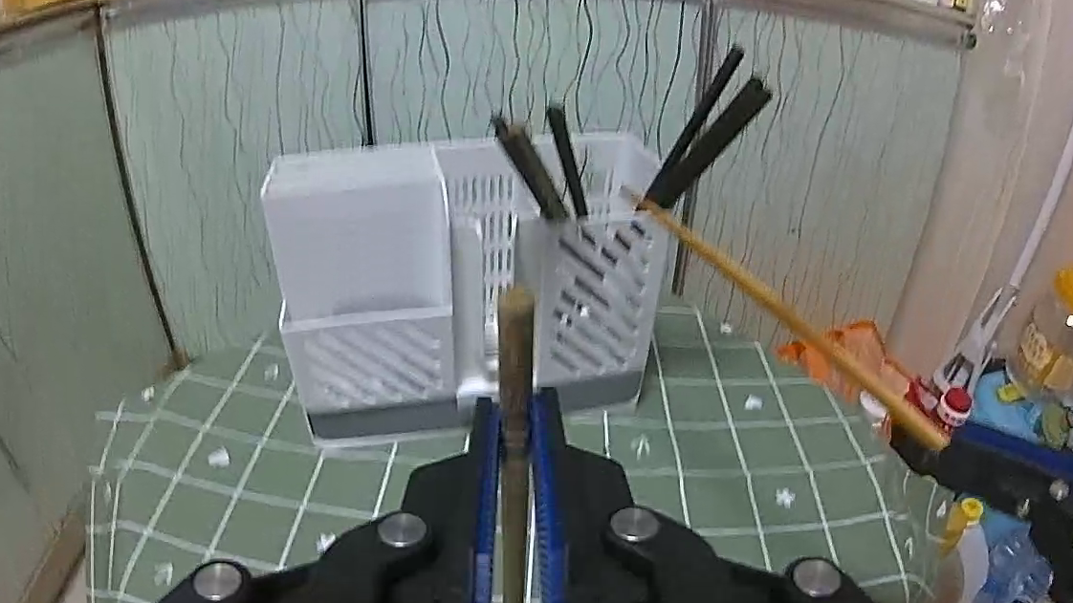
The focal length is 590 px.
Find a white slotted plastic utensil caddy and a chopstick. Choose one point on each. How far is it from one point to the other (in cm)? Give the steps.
White slotted plastic utensil caddy: pixel (394, 247), depth ≈ 33.5 cm
Chopstick: pixel (575, 174), depth ≈ 30.0 cm
Gap in the image plane ≈ 10.7 cm
Depth gap = 33.5 − 30.0 = 3.5 cm
Distance = √(gap in the image plane² + depth gap²) = √(10.7² + 3.5²) = 11.3 cm
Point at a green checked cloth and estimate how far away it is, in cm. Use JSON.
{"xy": [208, 467], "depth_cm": 35.3}
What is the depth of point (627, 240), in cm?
34.2
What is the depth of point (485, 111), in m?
0.763
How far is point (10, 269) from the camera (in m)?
0.577
